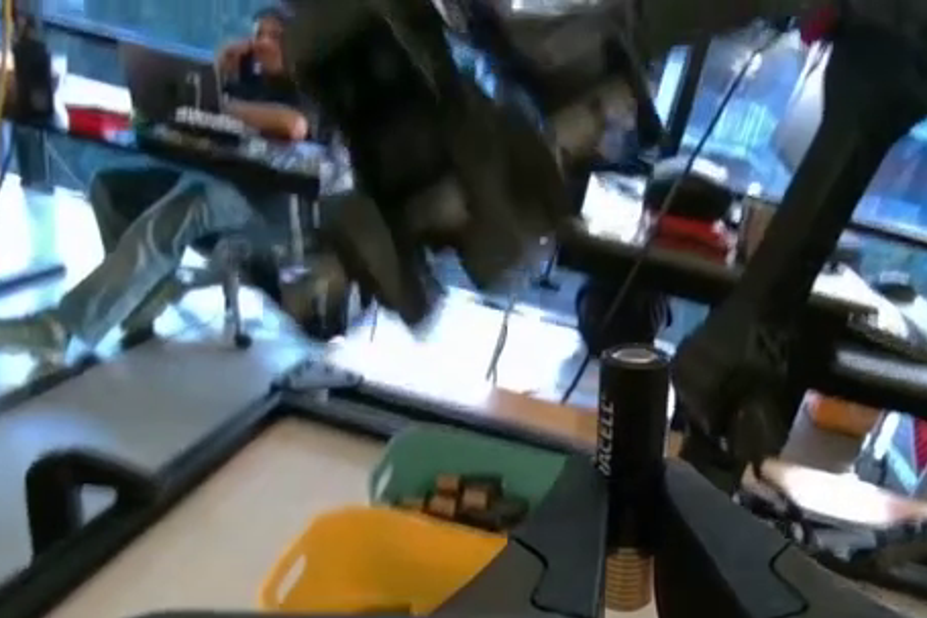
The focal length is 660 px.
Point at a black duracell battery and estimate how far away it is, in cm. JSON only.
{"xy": [632, 374], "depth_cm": 9.1}
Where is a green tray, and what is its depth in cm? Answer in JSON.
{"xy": [432, 449], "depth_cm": 47.7}
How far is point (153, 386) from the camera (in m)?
2.063
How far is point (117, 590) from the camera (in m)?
0.362
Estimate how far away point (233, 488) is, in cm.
46.1
